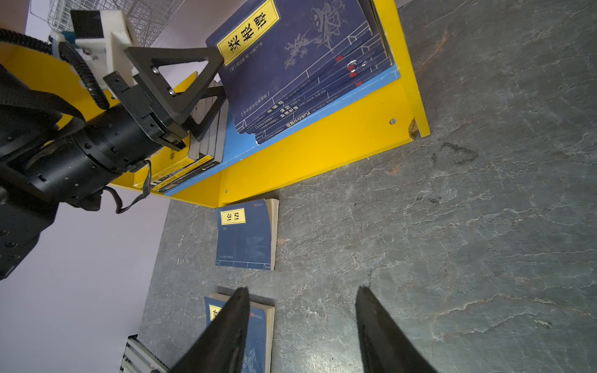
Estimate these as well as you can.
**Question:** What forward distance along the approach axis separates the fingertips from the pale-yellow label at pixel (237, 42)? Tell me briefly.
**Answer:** Estimated 221 mm.

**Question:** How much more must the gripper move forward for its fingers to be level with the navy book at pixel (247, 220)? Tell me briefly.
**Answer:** Roughly 309 mm.

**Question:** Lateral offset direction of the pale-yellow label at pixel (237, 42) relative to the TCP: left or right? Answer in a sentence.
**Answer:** For the pale-yellow label at pixel (237, 42), it's left.

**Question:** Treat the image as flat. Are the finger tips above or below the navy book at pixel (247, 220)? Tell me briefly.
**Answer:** The finger tips appear below the navy book at pixel (247, 220) in the image.

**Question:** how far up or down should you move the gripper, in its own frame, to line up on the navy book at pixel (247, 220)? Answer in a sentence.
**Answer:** The up/down move of the end effector in its own frame that lines it up with the navy book at pixel (247, 220) is 188 mm down.

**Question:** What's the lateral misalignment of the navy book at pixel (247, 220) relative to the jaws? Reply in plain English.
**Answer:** 117 mm left to line up with the navy book at pixel (247, 220).

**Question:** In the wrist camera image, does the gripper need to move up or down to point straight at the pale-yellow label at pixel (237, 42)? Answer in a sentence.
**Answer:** It's up.

